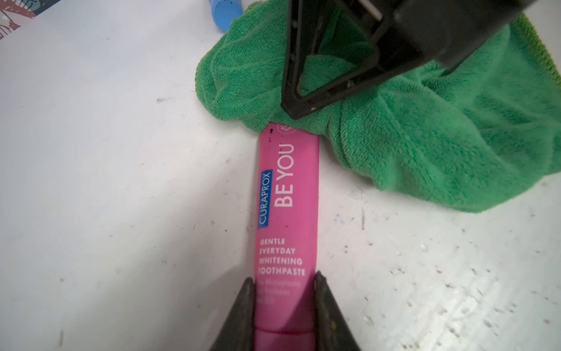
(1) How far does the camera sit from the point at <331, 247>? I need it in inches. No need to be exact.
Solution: 4
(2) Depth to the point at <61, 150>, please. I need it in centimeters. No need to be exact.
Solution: 17
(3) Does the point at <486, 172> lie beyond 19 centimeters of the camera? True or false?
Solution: False
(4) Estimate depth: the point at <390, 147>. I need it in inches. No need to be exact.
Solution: 4
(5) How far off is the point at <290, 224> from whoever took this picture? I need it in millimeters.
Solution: 99
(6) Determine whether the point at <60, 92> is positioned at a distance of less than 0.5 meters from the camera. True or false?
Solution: True
